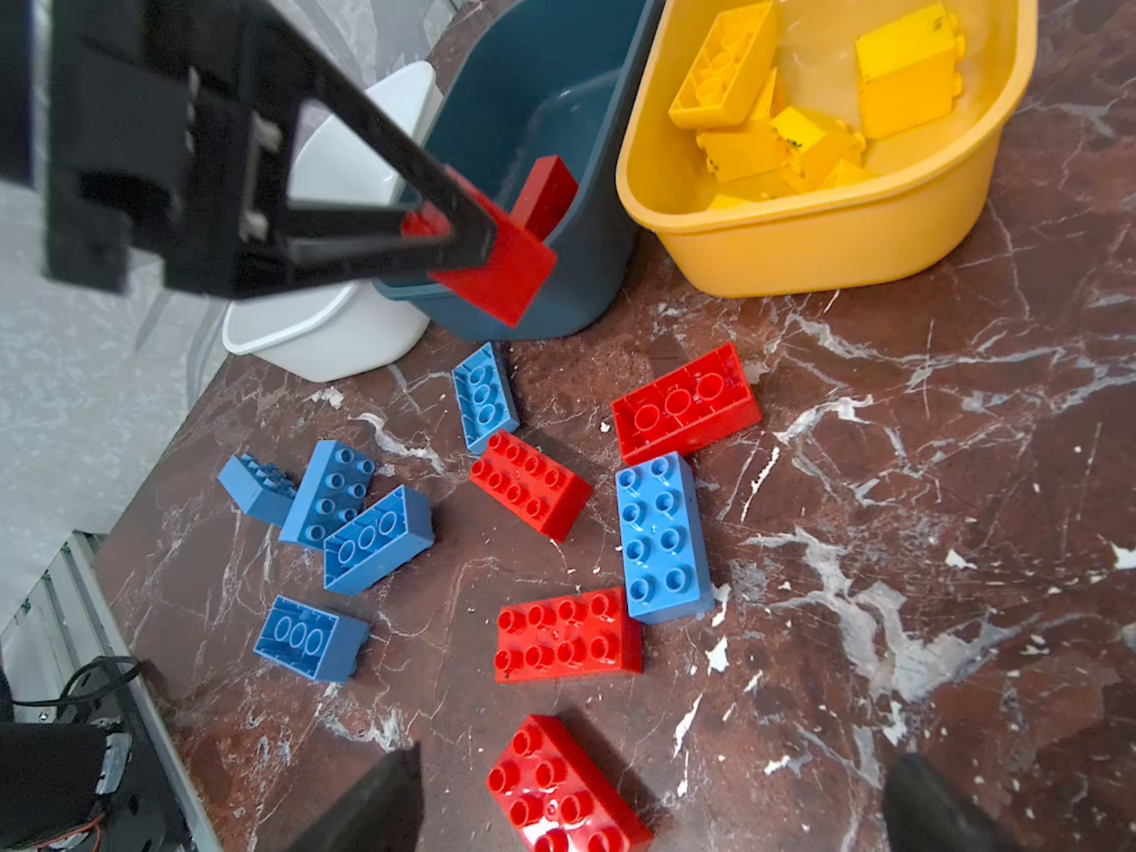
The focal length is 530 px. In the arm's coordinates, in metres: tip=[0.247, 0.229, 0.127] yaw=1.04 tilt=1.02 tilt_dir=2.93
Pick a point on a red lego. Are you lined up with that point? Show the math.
Red lego: at (564, 813)
Spot straight below the gripper: (787, 770)
Offset right in the image ≈ -0.080 m
Offset up in the image ≈ -0.013 m
Image right, in the arm's axes = (cos(yaw), sin(yaw)) = (cos(1.04), sin(1.04)) = (0.506, 0.862)
Image up, in the arm's axes = (-sin(yaw), cos(yaw)) = (-0.862, 0.506)
Move = offset right × image right + offset up × image up = -0.080 × (0.506, 0.862) + (-0.013) × (-0.862, 0.506) = (-0.029, -0.076) m
New position = tip + move = (0.247, 0.229) + (-0.029, -0.076) = (0.218, 0.153) m
Distance to move = √((-0.029)² + (-0.076)²) = 0.081 m
Lined up (within 0.02 m)? 0.081 ≥ 0.02, so no
